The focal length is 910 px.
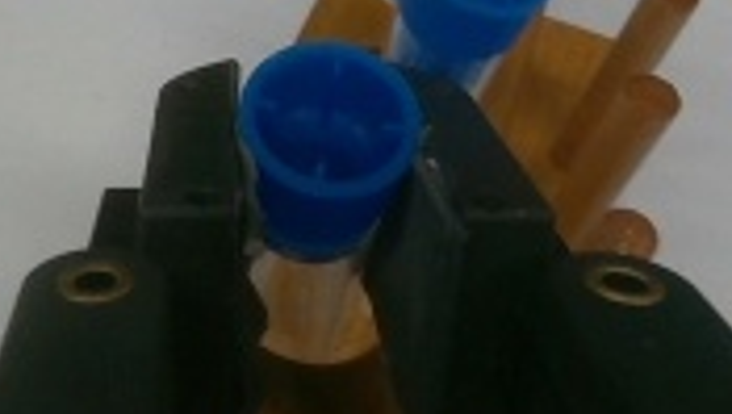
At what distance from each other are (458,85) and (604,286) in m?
0.03

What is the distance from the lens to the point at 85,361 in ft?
0.20

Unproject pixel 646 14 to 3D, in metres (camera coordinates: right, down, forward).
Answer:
(0.053, -0.037, 0.181)

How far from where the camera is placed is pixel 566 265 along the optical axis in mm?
77

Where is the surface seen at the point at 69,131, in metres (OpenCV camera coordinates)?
(-0.076, -0.019, 0.226)

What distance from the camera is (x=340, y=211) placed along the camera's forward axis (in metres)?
0.08

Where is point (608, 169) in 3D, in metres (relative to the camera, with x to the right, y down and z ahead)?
(0.043, -0.007, 0.173)

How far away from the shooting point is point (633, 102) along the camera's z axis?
16.4cm

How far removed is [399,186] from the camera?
0.09 meters

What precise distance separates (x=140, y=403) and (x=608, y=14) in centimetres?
24.7

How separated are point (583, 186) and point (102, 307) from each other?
128 mm

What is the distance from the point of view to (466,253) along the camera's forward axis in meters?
0.08

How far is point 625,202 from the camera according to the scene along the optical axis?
0.24 m

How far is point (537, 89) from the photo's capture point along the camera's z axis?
0.24 metres

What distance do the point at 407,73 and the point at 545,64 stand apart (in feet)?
0.51

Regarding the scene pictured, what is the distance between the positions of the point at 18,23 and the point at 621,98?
16.4 centimetres

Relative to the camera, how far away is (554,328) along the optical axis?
73mm
